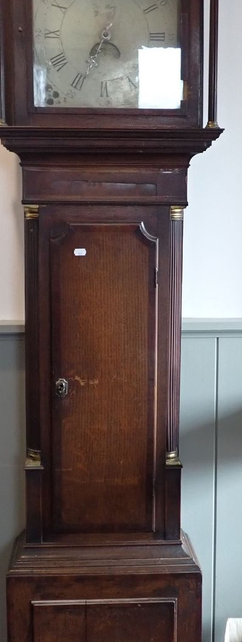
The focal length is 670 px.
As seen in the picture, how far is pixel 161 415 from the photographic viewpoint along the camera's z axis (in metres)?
1.55

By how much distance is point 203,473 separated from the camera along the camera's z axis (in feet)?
5.99

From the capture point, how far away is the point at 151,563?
157cm

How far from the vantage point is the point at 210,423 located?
1812 mm

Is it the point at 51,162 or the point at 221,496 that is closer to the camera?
the point at 51,162

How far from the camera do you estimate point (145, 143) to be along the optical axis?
1.43 metres

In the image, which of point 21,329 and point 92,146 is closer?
point 92,146

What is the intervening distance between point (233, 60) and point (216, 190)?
338 millimetres

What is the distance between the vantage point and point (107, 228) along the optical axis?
147 centimetres

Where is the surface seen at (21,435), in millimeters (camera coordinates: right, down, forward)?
(-262, 302, 1770)

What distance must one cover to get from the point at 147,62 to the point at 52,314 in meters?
0.59

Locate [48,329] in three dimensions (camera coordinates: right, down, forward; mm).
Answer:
(-163, 18, 1500)

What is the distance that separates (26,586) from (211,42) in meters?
1.30

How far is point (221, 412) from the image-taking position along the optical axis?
181cm

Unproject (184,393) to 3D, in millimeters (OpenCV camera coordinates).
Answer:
(167, 192, 1787)

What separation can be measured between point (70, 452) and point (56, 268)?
42 centimetres

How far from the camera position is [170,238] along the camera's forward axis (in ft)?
4.90

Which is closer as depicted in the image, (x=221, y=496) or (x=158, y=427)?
(x=158, y=427)

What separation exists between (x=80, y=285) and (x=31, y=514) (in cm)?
55

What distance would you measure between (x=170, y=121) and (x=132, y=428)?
69cm

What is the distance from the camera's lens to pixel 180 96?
144 centimetres
